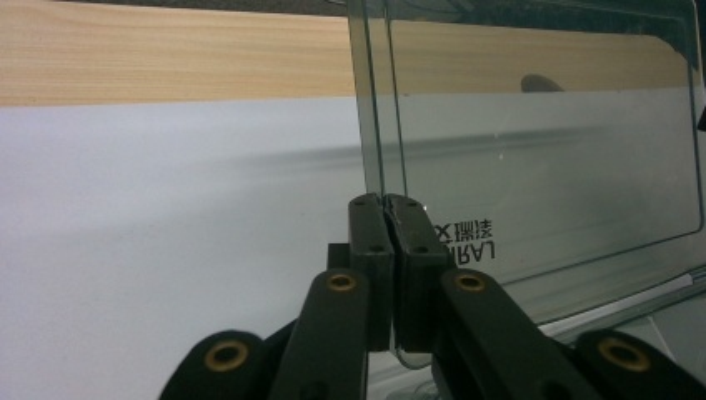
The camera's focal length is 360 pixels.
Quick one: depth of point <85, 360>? 11.9 cm.
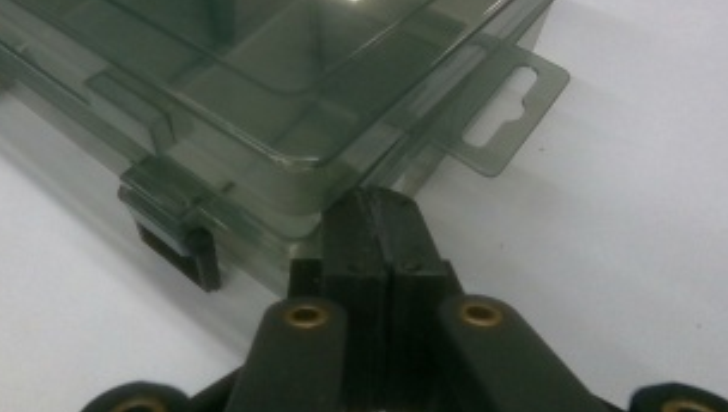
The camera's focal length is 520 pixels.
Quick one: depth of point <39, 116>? 16.8 cm.
